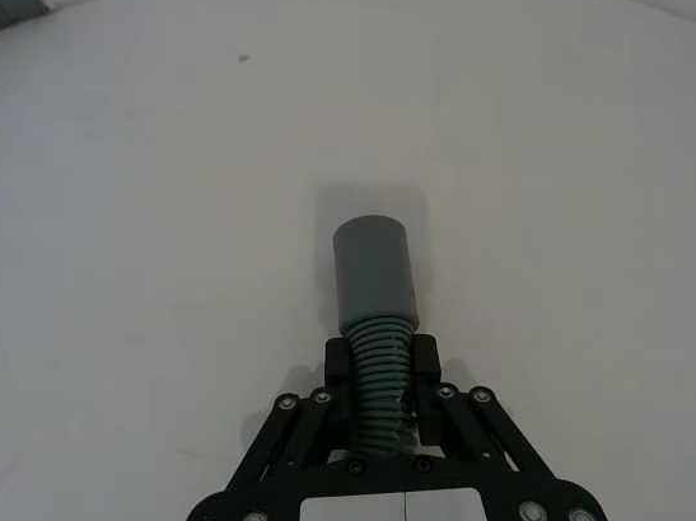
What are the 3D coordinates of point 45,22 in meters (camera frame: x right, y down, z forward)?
(-0.153, -0.121, 0.252)

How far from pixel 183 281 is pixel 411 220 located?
0.313 feet

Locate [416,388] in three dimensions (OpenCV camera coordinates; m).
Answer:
(0.021, 0.039, 0.155)

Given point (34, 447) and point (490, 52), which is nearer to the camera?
point (34, 447)

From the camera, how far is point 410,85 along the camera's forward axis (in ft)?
0.779

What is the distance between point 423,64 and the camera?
243 mm

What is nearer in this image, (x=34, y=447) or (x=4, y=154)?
(x=34, y=447)

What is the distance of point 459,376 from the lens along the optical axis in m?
0.185

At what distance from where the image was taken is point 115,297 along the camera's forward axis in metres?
0.195

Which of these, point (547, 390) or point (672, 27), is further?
point (672, 27)

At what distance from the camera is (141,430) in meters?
0.174

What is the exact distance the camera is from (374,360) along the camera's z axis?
0.529ft

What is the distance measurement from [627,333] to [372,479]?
0.134m

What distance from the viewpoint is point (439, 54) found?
24.5 centimetres

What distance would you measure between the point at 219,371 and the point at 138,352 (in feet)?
0.103

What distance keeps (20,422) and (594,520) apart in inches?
7.08

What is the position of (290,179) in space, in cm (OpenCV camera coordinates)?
(-2.5, -3.5, 21.7)

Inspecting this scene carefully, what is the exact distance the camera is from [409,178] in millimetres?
218

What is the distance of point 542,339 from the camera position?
0.628ft

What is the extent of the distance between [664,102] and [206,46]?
0.740ft

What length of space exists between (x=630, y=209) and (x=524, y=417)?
0.104 metres
